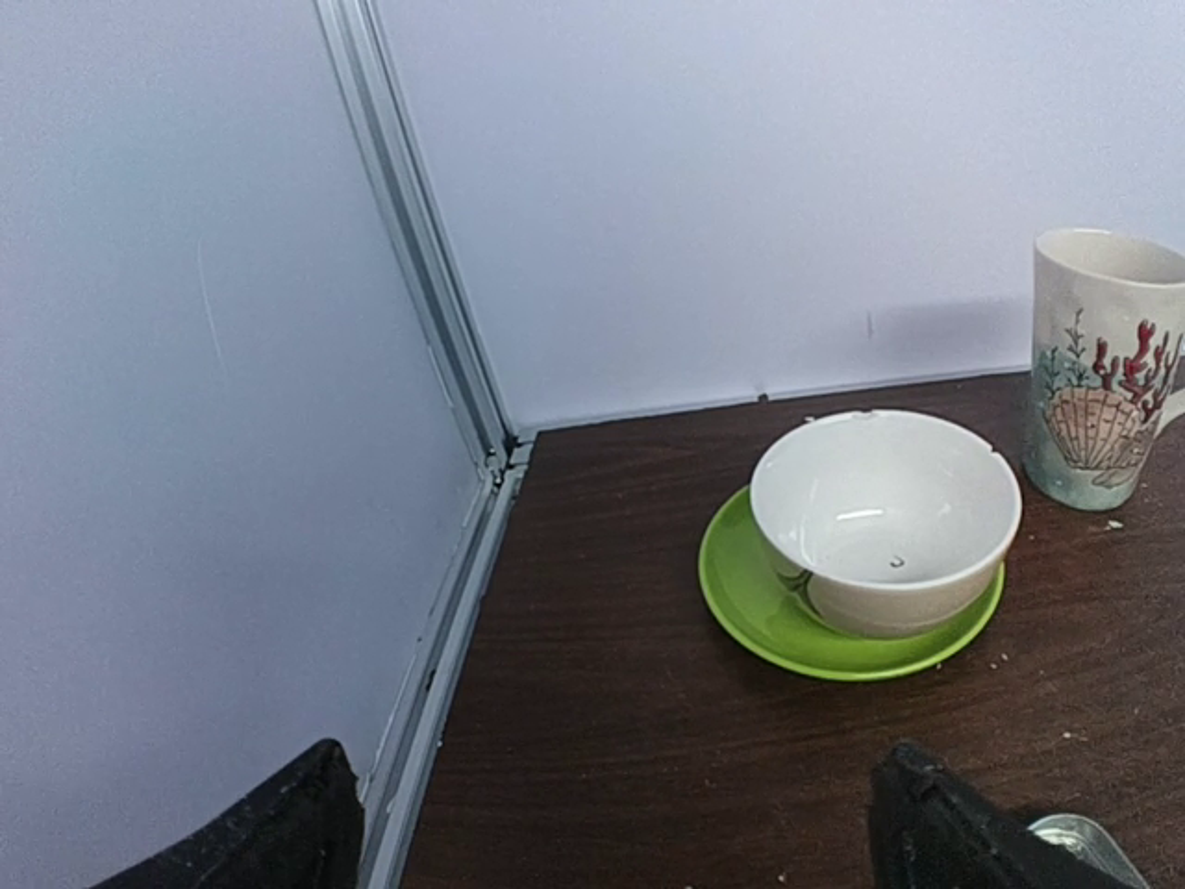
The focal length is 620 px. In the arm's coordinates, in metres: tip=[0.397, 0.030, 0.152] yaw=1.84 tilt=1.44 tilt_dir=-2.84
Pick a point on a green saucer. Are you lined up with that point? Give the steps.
Green saucer: at (750, 602)
Spot straight below the gripper: below the picture
Error right in the picture ≈ 0.039 m
Error up in the picture ≈ 0.155 m
Picture right, in the arm's axes = (cos(yaw), sin(yaw)) = (cos(1.84), sin(1.84)) = (-0.266, 0.964)
Picture up, in the arm's axes = (-sin(yaw), cos(yaw)) = (-0.964, -0.266)
Move = error right × picture right + error up × picture up = 0.039 × (-0.266, 0.964) + 0.155 × (-0.964, -0.266) = (-0.160, -0.004) m
New position = tip + move = (0.397, 0.030) + (-0.160, -0.004) = (0.237, 0.026) m
Distance to move = √((-0.160)² + (-0.004)²) = 0.160 m
Lined up (within 0.02 m)? 0.160 ≥ 0.02, so no
